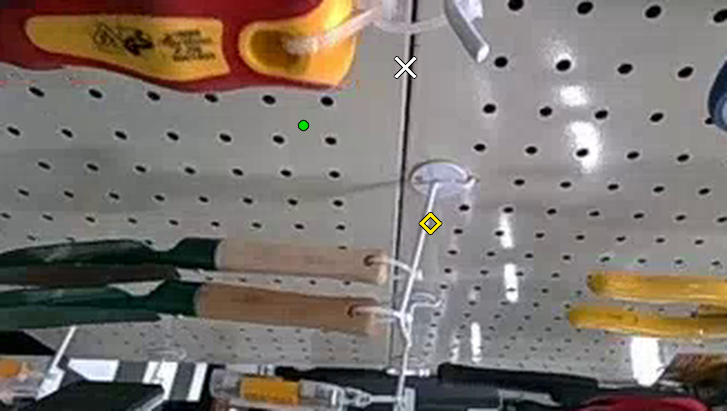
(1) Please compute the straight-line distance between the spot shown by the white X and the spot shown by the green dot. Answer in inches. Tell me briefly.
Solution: 2.6in or so.
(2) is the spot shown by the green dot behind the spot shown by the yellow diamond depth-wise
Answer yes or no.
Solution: No
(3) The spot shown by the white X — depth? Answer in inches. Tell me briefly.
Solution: Depth: 8.9in.
